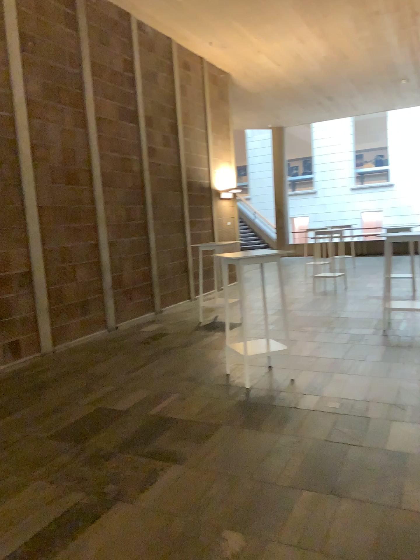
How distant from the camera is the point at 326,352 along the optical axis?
4.79m

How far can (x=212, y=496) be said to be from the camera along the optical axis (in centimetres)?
251

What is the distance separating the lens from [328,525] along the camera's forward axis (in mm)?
2229

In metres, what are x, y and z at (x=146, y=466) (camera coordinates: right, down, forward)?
(-0.40, 1.16, 2.88)

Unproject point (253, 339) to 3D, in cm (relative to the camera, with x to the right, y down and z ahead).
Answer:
(43, 60, 462)

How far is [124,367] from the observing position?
489cm

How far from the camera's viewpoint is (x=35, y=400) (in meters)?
4.09

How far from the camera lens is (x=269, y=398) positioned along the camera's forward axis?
382 cm

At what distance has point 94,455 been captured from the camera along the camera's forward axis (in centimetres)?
306

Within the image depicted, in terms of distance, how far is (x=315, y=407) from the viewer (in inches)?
141

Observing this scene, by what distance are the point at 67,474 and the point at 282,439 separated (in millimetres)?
1381

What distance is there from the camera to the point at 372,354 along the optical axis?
183 inches

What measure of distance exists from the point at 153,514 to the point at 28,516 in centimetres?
66

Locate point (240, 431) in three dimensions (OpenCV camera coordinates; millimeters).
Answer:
(210, 1075, 3275)

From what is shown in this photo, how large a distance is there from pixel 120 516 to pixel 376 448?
1.60 m

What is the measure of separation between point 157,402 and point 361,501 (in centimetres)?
194
